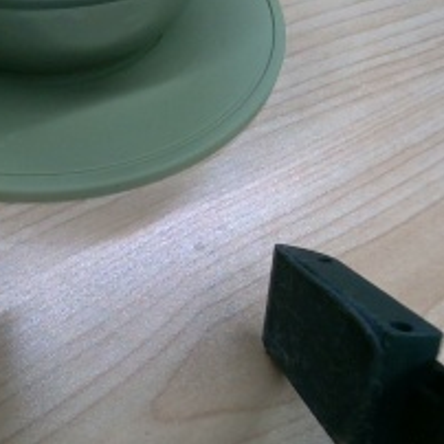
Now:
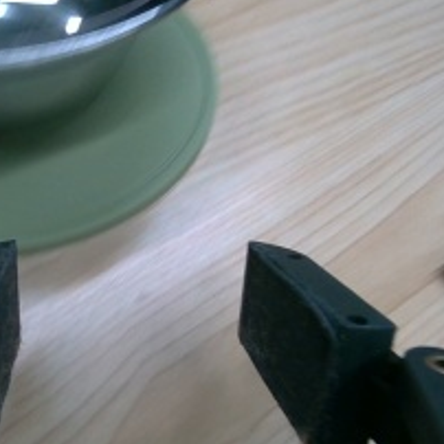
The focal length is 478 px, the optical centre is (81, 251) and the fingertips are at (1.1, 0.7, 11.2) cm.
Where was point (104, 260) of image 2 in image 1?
[159, 208]
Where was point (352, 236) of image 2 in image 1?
[428, 198]
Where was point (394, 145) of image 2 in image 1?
out of view
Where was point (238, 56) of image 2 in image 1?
[308, 8]
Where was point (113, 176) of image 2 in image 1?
[171, 124]
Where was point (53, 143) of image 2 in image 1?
[112, 87]
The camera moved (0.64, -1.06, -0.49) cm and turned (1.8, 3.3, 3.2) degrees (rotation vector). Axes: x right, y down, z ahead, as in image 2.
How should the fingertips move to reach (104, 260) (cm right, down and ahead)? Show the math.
Match in image 1: (159, 208)
Lens distortion: small
With the camera's turn undone = (159, 208) rotated by (-1.8, -3.3, -3.2) degrees = (129, 220)
Shift in y = 220 - 260 = -40 px
Pixels from centre = 220 - 251 = -31 px
Depth = (focal length * move down - pixels from centre * move ahead) / shift = (478 * (-1.06) - (-31) * (-0.49)) / (-40) = (-506.68 - 15.19) / (-40) = -521.87 / (-40) = 13.0 cm
Right of the camera = (x - centre x) * depth / focal length = (104 - 81) * 13.0 / 478 = 0.6 cm
Down from the camera = (y - centre y) * depth / focal length = (260 - 251) * 13.0 / 478 = 0.2 cm
Offset = (right, down, depth) - fingertips = (0.6, 0.2, 13.0) - (1.1, 0.7, 11.2) = (-0.5, -0.5, 1.8) cm
Between the fingers? no
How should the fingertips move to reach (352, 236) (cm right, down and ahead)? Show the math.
Match in image 1: (428, 198)
Lens distortion: small
With the camera's turn undone = (428, 198) rotated by (-1.8, -3.3, -3.2) degrees = (384, 197)
Shift in y = 197 - 236 = -39 px
Pixels from centre = 197 - 251 = -54 px
Depth = (focal length * move down - pixels from centre * move ahead) / shift = (478 * (-1.06) - (-54) * (-0.49)) / (-39) = (-506.68 - 26.46) / (-39) = -533.14 / (-39) = 13.7 cm
Right of the camera: about 7.9 cm
Down from the camera: about -0.5 cm
Offset = (right, down, depth) - fingertips = (7.9, -0.5, 13.7) - (1.1, 0.7, 11.2) = (6.8, -1.2, 2.5) cm
Between the fingers? no
